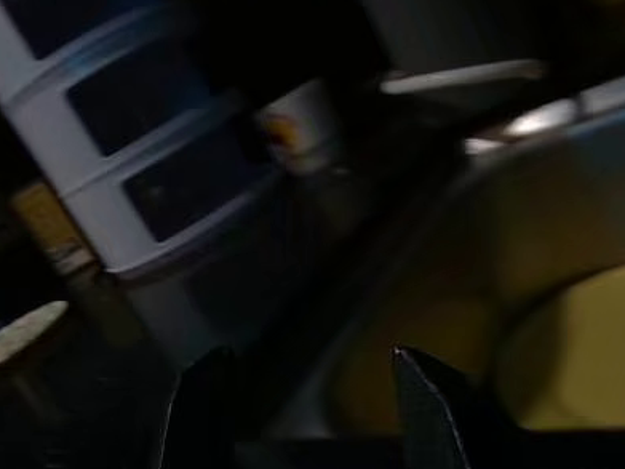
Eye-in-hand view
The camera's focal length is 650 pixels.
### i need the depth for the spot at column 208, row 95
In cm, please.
65.3 cm

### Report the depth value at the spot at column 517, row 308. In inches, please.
20.1 in

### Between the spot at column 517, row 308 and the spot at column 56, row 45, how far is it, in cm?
46.8 cm

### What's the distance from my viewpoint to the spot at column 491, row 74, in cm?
48.6 cm

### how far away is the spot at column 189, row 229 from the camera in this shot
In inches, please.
24.7 in

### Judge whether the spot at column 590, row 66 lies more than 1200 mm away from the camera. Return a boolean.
false

